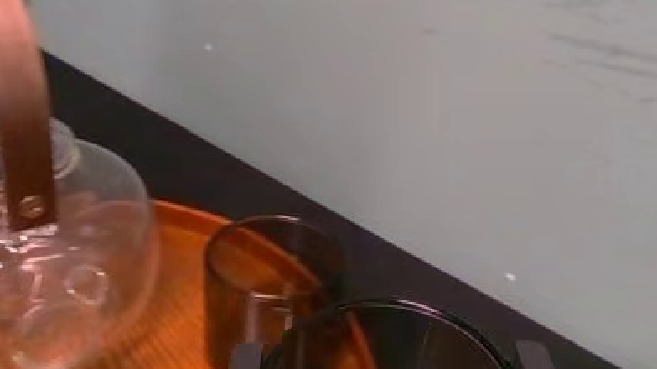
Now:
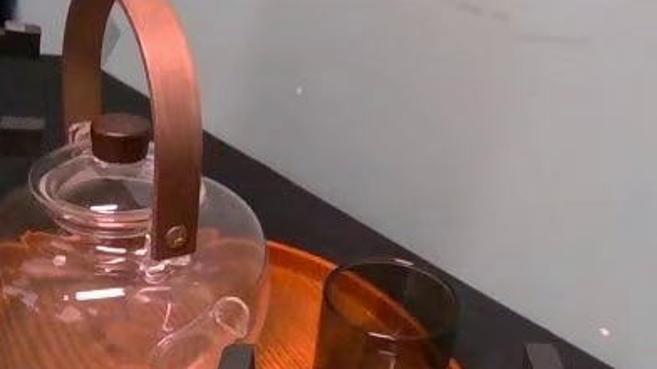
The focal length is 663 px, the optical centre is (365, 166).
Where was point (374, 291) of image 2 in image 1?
[272, 246]
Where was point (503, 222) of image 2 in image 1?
[411, 172]
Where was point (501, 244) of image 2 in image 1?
[411, 194]
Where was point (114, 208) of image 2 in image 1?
out of view
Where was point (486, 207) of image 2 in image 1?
[394, 158]
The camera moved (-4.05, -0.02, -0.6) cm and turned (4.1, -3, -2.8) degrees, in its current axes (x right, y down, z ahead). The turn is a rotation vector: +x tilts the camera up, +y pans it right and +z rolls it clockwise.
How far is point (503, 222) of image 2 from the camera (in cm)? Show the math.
Same point in image 1: (411, 172)
Lens distortion: small
Corrected for the turn = (411, 172) rotated by (-4.1, 3, 2.8) degrees = (445, 223)
Disparity in x = 445 − 503 = -58 px
Pixels from centre = 445 − 365 = 80 px
Depth = (focal length × move right − pixels from centre × move ahead) / disparity = (663 × (-4.05) − 80 × (-0.6)) / (-58) = (-2685.15 − (-48)) / (-58) = -2637.15 / (-58) = 45.5 cm
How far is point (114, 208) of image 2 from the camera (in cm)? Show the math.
Same point in image 1: out of view, so can't triangulate
Depth by eye ≈ 28.9 cm
